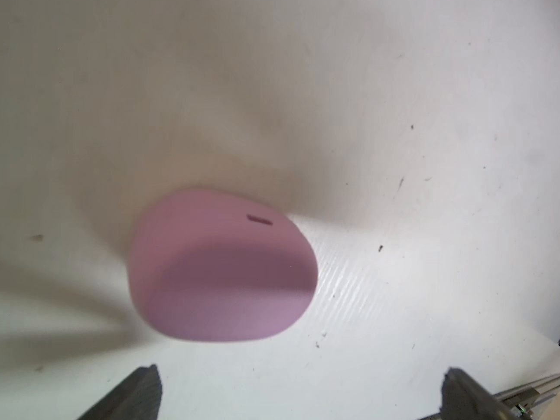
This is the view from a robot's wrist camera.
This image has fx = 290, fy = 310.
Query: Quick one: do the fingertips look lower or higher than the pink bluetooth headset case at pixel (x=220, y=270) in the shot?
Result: lower
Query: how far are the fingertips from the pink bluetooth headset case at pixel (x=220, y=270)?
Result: approx. 46 mm
